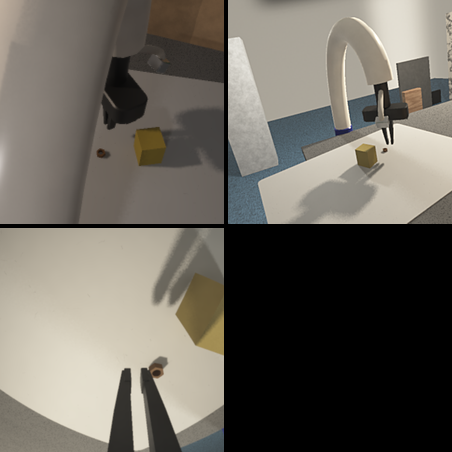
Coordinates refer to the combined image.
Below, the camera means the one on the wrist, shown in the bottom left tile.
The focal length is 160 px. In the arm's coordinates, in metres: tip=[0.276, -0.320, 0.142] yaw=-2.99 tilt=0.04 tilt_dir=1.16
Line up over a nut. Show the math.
Nut: pixel (156, 373)
Where the gripper would land: (133, 345)
Error right in the picture ≈ 0.029 m
Error up in the picture ≈ -0.037 m
Picture right, in the arm's axes = (cos(yaw), sin(yaw)) = (cos(-2.99), sin(-2.99)) = (-0.989, -0.151)
Picture up, in the arm's axes = (-sin(yaw), cos(yaw)) = (0.151, -0.989)
Move = error right × picture right + error up × picture up = 0.029 × (-0.989, -0.151) + (-0.037) × (0.151, -0.989) = (-0.034, 0.032) m
Goal = tip + move = (0.276, -0.320) + (-0.034, 0.032) = (0.242, -0.288) m
Length of the move = √((-0.034)² + 0.032²) = 0.047 m
Lined up before moving (within 0.02 m)? 0.047 ≥ 0.02, so no
